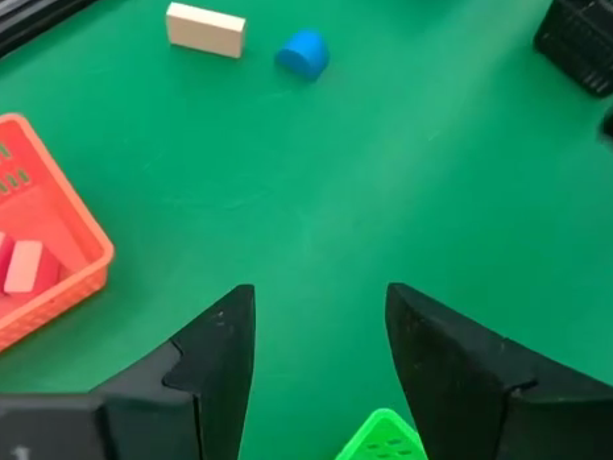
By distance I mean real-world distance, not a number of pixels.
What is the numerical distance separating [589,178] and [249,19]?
328 millimetres

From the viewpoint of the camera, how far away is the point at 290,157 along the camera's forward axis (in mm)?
330

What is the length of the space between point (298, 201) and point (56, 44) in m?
0.24

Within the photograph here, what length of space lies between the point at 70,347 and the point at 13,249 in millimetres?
67

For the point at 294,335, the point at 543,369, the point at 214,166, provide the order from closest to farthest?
the point at 543,369 → the point at 294,335 → the point at 214,166

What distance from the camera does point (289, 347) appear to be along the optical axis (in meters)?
0.27

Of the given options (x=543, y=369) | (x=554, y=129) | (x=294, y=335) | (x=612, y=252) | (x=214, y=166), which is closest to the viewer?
(x=543, y=369)

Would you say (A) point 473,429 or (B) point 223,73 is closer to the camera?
(A) point 473,429

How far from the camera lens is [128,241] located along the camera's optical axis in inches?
10.92

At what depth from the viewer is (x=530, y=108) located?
0.40 m

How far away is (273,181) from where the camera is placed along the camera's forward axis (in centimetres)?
31.8

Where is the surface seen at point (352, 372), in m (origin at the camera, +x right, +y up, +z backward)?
(0.029, -0.090, -0.272)

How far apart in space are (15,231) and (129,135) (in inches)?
4.05

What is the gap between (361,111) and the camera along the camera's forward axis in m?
0.36

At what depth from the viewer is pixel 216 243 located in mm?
289

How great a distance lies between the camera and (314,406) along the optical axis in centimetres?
25.9

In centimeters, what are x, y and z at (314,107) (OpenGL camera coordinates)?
(0.6, 10.2, -35.5)

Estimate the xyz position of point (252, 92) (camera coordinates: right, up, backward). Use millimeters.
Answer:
(-45, 113, -349)

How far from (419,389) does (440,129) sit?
12.61 inches

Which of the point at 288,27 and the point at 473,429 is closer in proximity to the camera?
the point at 473,429

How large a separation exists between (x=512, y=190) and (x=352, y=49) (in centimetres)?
18.5

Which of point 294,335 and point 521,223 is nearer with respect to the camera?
point 294,335

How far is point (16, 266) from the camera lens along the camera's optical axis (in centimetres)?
22.5
